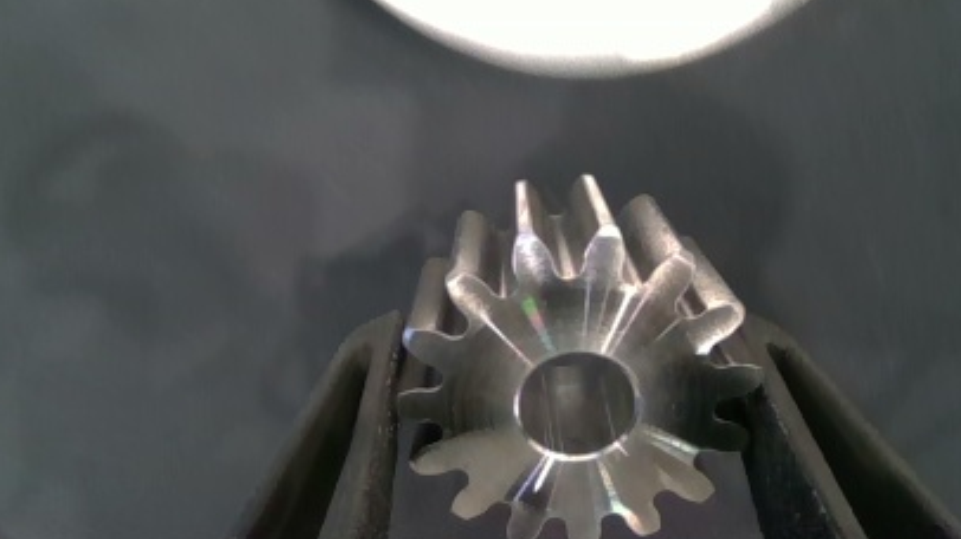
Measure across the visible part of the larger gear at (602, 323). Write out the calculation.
Real size ≈ 5.3 cm
Edge pixels: (509, 537), (654, 206)
Apparent size = sqrt((654 - 509)^2 + (537 - 206)^2) = 361 px
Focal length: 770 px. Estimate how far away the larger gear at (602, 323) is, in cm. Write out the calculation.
Depth = focal length * real size / apparent size = 770 * 5.3 / 361 = 11.3 cm
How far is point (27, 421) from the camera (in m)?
0.210
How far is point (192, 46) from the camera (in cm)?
16.7
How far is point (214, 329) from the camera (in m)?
0.196
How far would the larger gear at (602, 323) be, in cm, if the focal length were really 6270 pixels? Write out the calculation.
Depth = focal length * real size / apparent size = 6270 * 5.3 / 361 = 92.1 cm
